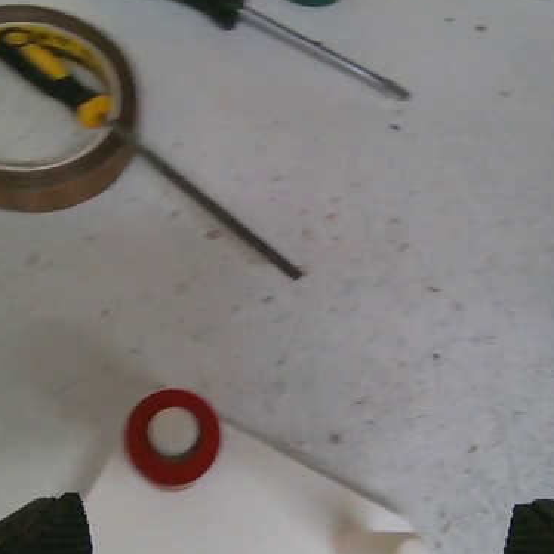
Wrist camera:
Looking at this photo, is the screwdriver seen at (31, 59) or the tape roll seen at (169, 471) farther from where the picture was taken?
the screwdriver
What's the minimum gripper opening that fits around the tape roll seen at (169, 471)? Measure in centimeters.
around 2.7 cm
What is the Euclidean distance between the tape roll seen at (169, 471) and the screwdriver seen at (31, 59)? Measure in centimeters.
around 20.3 cm
